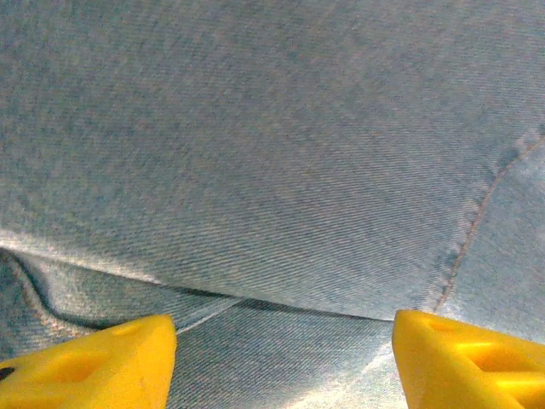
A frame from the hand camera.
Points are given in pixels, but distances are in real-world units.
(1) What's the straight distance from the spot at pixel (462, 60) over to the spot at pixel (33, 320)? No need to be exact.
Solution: 182 millimetres
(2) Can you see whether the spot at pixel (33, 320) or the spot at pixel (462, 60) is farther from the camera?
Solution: the spot at pixel (462, 60)
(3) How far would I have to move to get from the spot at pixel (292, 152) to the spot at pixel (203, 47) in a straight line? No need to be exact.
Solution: 44 millimetres
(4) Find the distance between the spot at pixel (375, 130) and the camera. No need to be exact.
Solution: 133 millimetres
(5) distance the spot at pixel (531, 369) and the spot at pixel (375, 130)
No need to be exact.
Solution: 94 millimetres
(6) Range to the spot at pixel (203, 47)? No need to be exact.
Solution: 101 millimetres
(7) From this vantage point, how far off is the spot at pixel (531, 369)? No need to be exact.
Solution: 61 millimetres
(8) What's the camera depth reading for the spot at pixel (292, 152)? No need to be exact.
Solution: 118 millimetres
